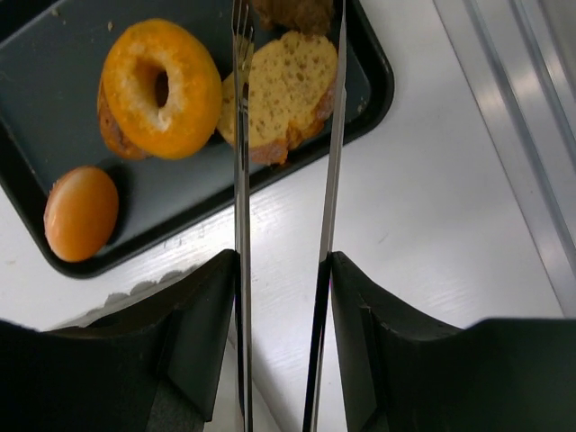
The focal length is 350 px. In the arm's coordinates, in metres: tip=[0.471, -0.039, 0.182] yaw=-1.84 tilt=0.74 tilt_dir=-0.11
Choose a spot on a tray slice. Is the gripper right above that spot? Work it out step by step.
Tray slice: pixel (288, 85)
Where the gripper would land: (317, 210)
Offset right in the picture: about -0.020 m
Offset up in the picture: about 0.098 m
Picture right, in the arm's axes = (cos(yaw), sin(yaw)) = (cos(-1.84), sin(-1.84)) = (-0.266, -0.964)
Picture up, in the arm's axes = (-sin(yaw), cos(yaw)) = (0.964, -0.266)
Move = offset right * picture right + offset up * picture up = -0.020 * (-0.266, -0.964) + 0.098 * (0.964, -0.266) = (0.100, -0.007) m
Target = tip + move = (0.471, -0.039) + (0.100, -0.007) = (0.571, -0.046) m
Length of the move = sqrt(0.100^2 + (-0.007)^2) = 0.100 m
Lined up (within 0.02 m)? 0.100 >= 0.02, so no
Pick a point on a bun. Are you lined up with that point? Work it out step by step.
Bun: pixel (81, 211)
Where the gripper would land: (317, 210)
Offset right in the picture: about -0.190 m
Offset up in the picture: about 0.001 m
Picture right, in the arm's axes = (cos(yaw), sin(yaw)) = (cos(-1.84), sin(-1.84)) = (-0.266, -0.964)
Picture up, in the arm's axes = (-sin(yaw), cos(yaw)) = (0.964, -0.266)
Move = offset right * picture right + offset up * picture up = -0.190 * (-0.266, -0.964) + 0.001 * (0.964, -0.266) = (0.052, 0.183) m
Target = tip + move = (0.471, -0.039) + (0.052, 0.183) = (0.523, 0.144) m
Length of the move = sqrt(0.052^2 + 0.183^2) = 0.190 m
Lined up (within 0.02 m)? 0.190 >= 0.02, so no
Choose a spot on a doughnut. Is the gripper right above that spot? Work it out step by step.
Doughnut: pixel (160, 85)
Where the gripper would land: (317, 210)
Offset right in the picture: about -0.113 m
Offset up in the picture: about 0.098 m
Picture right, in the arm's axes = (cos(yaw), sin(yaw)) = (cos(-1.84), sin(-1.84)) = (-0.266, -0.964)
Picture up, in the arm's axes = (-sin(yaw), cos(yaw)) = (0.964, -0.266)
Move = offset right * picture right + offset up * picture up = -0.113 * (-0.266, -0.964) + 0.098 * (0.964, -0.266) = (0.125, 0.083) m
Target = tip + move = (0.471, -0.039) + (0.125, 0.083) = (0.596, 0.044) m
Length of the move = sqrt(0.125^2 + 0.083^2) = 0.150 m
Lined up (within 0.02 m)? 0.150 >= 0.02, so no
